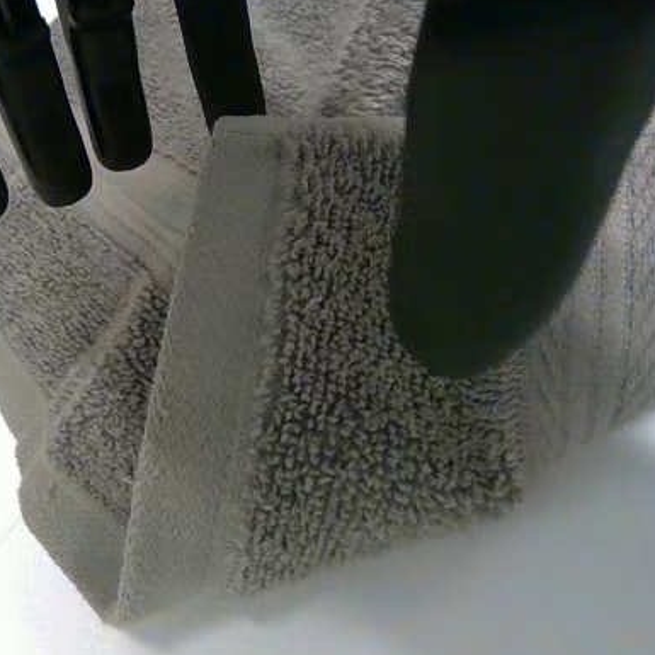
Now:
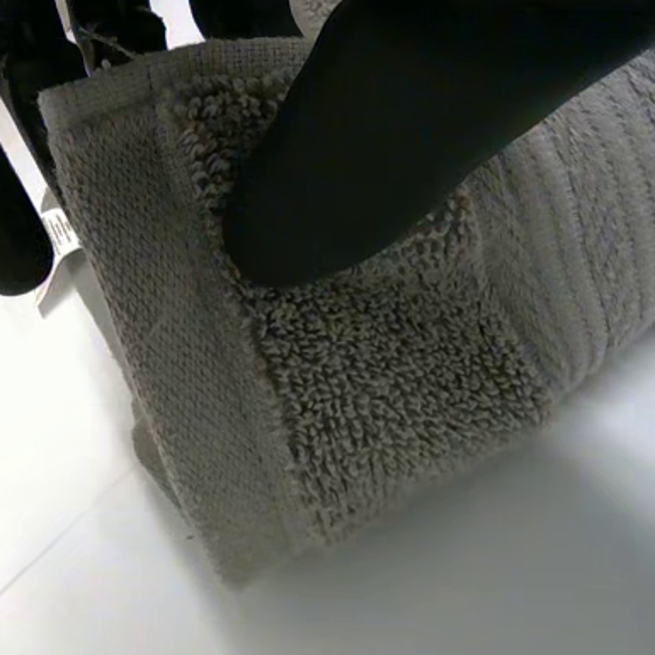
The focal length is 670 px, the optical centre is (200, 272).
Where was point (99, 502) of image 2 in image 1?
out of view
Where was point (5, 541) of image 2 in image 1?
out of view
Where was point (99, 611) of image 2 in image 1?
out of view
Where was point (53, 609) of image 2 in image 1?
out of view
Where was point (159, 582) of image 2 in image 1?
[58, 647]
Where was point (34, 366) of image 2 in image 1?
out of view
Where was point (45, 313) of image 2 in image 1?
out of view
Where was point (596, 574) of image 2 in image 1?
[480, 608]
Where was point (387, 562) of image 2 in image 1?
[283, 611]
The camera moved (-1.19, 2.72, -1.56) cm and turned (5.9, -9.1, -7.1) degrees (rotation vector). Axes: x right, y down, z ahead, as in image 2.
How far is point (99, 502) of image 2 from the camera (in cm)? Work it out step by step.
Match in image 1: out of view, so can't triangulate
Estimated depth ≈ 22.2 cm
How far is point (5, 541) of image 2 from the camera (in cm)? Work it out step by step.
Match in image 1: out of view, so can't triangulate
Estimated depth ≈ 23.8 cm
